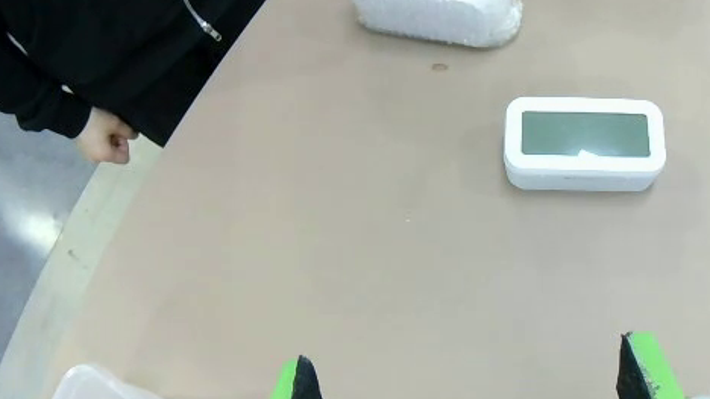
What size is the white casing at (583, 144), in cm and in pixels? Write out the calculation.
Physical span: about 13.6 cm
Edges: (504, 144), (663, 144)
Span in the image = 663 - 504 = 159 px
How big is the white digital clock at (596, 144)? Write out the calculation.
Physical span: about 13.6 cm
Edges: (504, 144), (663, 144)
Span in the image = 663 - 504 = 159 px
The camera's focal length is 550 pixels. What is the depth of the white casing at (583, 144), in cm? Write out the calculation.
Distance = focal length * physical span / span in the image = 550 * 13.6 / 159 = 47.0 cm
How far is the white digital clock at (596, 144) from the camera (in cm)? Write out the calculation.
Distance = focal length * physical span / span in the image = 550 * 13.6 / 159 = 47.0 cm
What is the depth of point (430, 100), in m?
0.527
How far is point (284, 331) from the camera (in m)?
0.470
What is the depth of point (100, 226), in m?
1.521
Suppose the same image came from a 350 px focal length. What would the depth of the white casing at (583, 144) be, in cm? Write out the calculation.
Distance = focal length * physical span / span in the image = 350 * 13.6 / 159 = 29.9 cm
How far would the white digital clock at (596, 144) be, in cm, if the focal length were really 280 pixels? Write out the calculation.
Distance = focal length * physical span / span in the image = 280 * 13.6 / 159 = 23.9 cm
